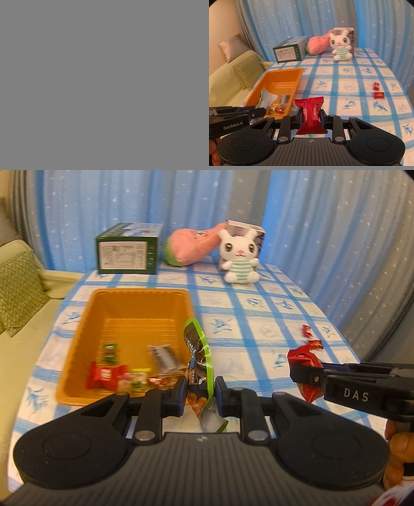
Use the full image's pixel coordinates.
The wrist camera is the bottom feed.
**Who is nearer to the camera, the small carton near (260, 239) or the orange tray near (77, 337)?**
The orange tray is closer.

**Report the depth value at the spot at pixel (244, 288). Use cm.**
It's about 61.3 centimetres away.

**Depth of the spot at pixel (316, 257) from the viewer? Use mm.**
It's about 791 millimetres away.

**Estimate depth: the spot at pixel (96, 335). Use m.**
That's 0.338 metres.

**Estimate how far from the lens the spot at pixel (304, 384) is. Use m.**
It's 0.176 metres away.

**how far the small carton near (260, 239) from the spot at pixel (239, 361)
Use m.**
Best guess: 0.466 metres.

